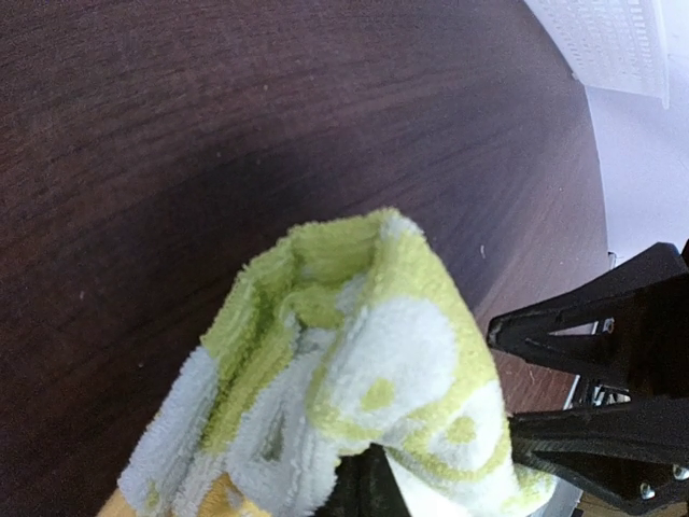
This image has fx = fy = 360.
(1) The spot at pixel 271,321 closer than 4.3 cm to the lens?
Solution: Nope.
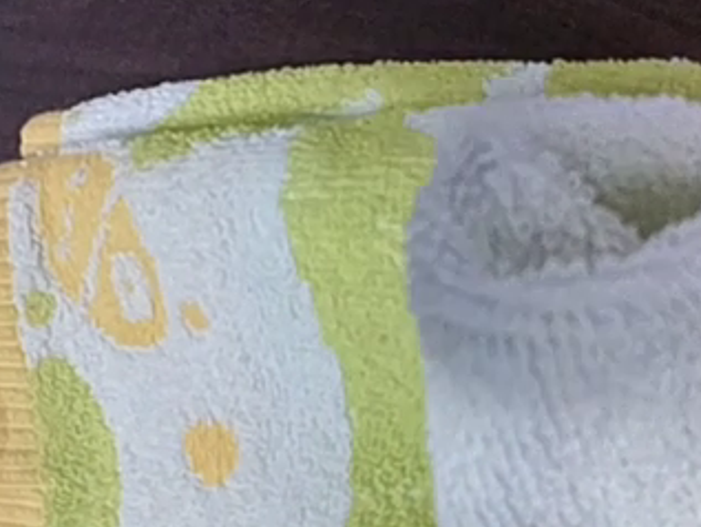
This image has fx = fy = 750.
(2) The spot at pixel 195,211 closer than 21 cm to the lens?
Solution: Yep.
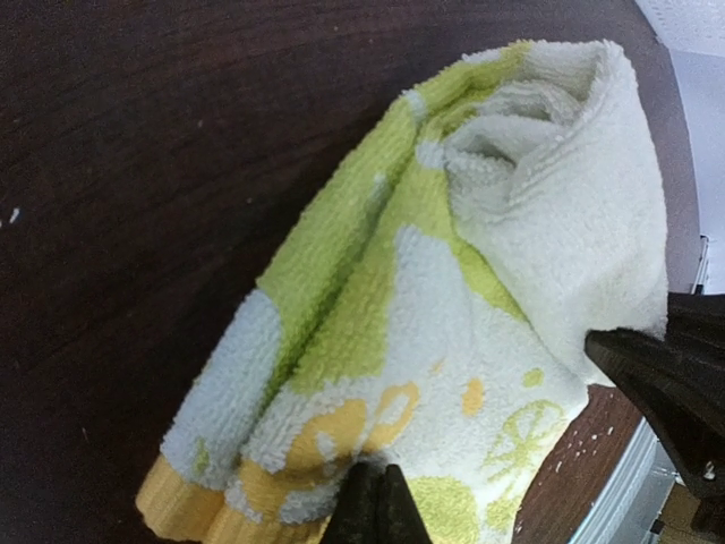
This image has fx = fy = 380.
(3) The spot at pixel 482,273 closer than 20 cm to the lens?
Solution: Yep.
